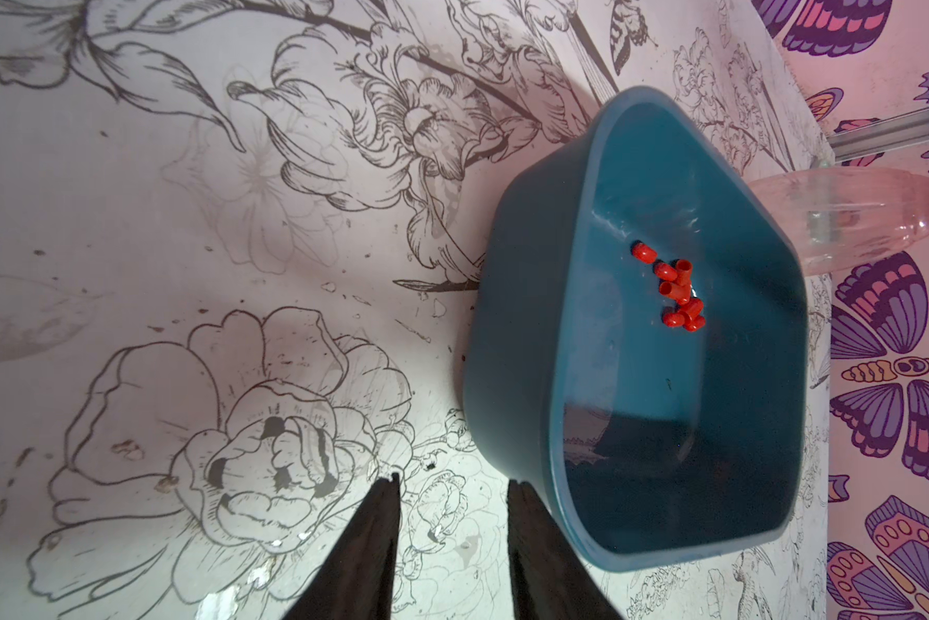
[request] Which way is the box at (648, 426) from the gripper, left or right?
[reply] Right.
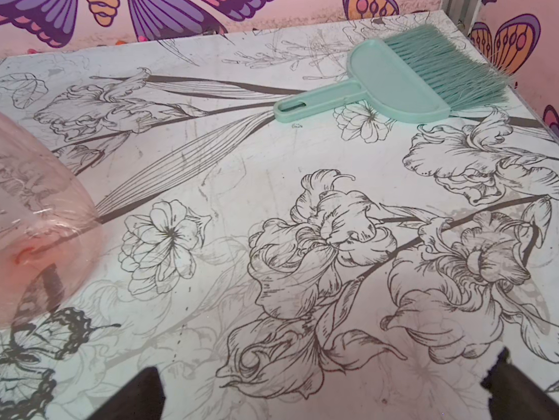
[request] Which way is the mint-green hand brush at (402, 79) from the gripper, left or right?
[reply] Right.
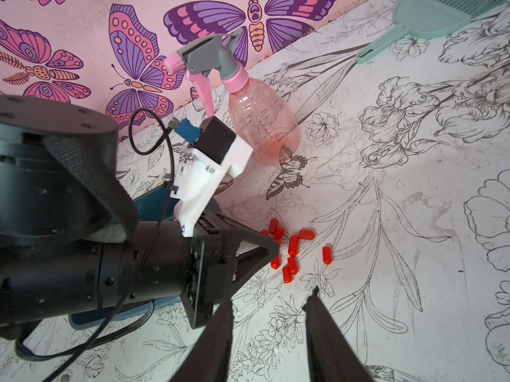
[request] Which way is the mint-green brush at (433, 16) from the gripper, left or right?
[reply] Right.
